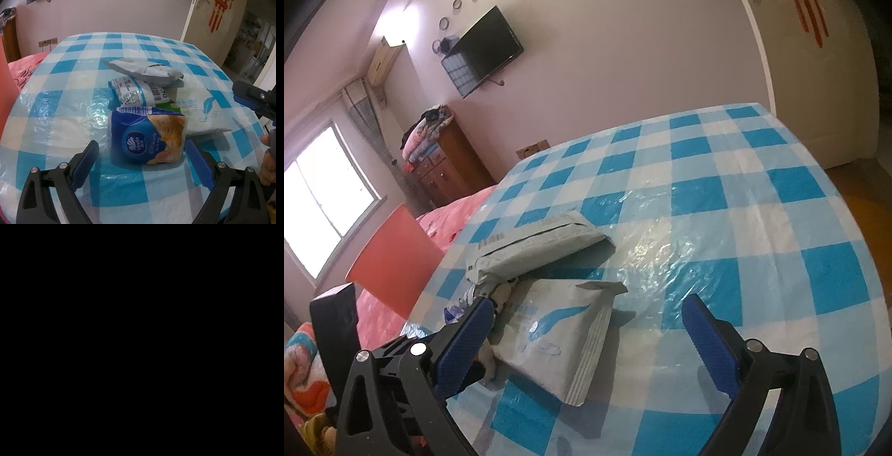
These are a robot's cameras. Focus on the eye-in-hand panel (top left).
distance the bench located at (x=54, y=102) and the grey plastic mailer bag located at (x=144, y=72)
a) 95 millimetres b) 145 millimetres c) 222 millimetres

b

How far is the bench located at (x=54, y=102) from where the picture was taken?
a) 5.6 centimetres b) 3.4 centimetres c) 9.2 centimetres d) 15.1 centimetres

d

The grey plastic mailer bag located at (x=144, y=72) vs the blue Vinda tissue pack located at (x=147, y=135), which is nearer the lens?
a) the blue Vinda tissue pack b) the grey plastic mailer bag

a

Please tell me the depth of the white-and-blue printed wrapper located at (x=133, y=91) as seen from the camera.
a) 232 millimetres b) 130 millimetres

b

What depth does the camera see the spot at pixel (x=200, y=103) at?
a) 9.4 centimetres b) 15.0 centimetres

b

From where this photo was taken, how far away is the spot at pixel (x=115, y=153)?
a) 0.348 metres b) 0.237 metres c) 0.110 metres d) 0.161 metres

c

